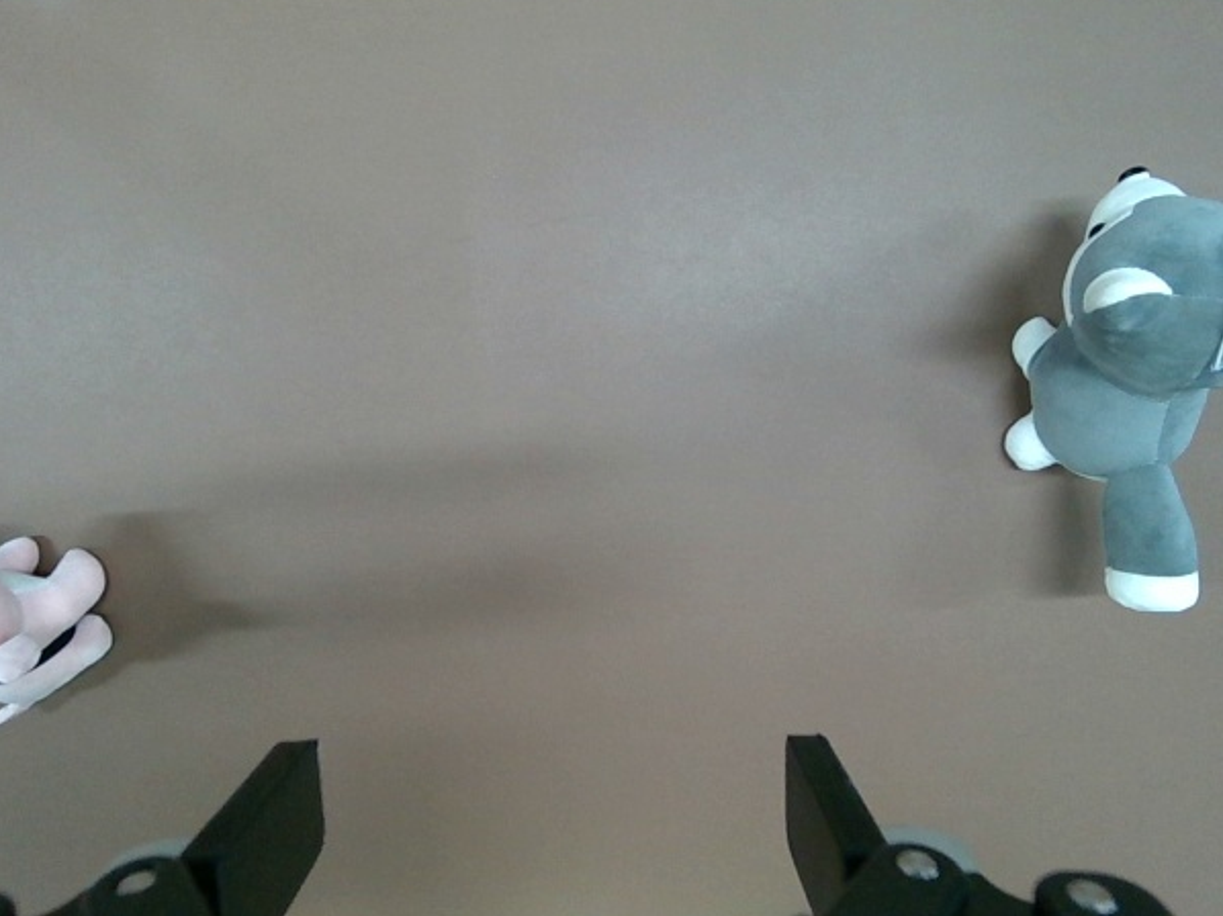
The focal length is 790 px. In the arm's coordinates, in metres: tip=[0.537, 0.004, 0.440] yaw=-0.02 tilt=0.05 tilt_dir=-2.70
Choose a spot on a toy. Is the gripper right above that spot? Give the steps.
Toy: at (1158, 332)
Going straight down, the gripper lands at: (611, 461)
Error right in the picture ≈ 0.311 m
Error up in the picture ≈ 0.090 m
Picture right, in the arm's axes = (cos(yaw), sin(yaw)) = (cos(-0.02), sin(-0.02)) = (1.000, -0.020)
Picture up, in the arm's axes = (-sin(yaw), cos(yaw)) = (0.020, 1.000)
Move = error right · picture right + error up · picture up = 0.311 · (1.000, -0.020) + 0.090 · (0.020, 1.000) = (0.313, 0.084) m
New position = tip + move = (0.537, 0.004) + (0.313, 0.084) = (0.850, 0.088) m
Distance to move = √(0.313² + 0.084²) = 0.324 m
Lined up (within 0.02 m)? 0.324 ≥ 0.02, so no
